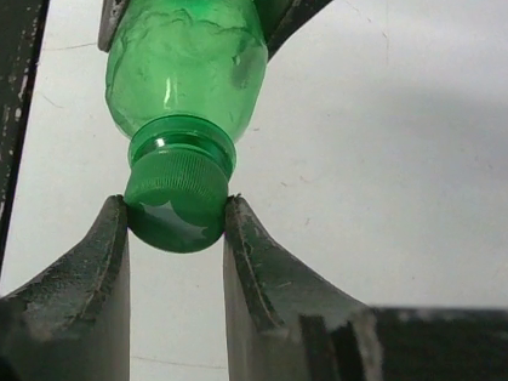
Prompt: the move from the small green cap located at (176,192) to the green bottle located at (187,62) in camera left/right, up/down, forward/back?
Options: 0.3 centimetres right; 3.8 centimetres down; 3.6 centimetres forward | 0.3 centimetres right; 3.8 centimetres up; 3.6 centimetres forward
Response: 0.3 centimetres right; 3.8 centimetres up; 3.6 centimetres forward

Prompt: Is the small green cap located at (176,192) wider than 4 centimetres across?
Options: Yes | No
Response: No

